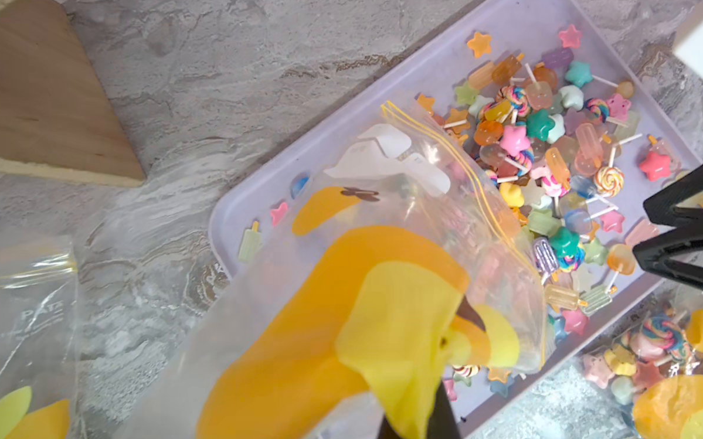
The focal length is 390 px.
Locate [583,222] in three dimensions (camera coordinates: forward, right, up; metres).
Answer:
(0.300, 0.190, -0.003)

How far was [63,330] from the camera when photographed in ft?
1.176

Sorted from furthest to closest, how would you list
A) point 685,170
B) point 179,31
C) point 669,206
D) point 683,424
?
point 179,31, point 685,170, point 683,424, point 669,206

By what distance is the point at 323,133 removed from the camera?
1.186ft

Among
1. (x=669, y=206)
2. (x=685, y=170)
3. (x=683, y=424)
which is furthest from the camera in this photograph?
(x=685, y=170)

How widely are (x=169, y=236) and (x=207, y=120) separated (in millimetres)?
104

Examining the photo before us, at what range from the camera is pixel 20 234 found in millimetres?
427

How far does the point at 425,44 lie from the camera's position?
34.8 cm

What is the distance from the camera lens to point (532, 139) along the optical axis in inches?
11.83

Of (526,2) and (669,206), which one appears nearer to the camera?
(669,206)

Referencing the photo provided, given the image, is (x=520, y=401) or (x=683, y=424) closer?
(x=683, y=424)

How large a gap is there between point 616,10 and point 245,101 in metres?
0.357

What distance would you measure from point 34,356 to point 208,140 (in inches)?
7.58

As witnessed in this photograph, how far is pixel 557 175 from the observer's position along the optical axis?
304mm

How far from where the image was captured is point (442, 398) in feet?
0.280

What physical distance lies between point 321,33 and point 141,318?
289 mm

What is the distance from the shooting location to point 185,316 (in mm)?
392

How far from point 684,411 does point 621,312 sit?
0.072 metres

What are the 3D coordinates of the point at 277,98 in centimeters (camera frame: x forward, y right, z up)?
(37.7, -6.8, 10.8)

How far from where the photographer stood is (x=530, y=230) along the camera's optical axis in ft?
1.007

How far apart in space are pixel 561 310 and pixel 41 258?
39.7cm

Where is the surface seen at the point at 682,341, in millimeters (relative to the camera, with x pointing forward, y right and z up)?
(267, 243, -85)

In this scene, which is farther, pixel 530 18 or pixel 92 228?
pixel 92 228
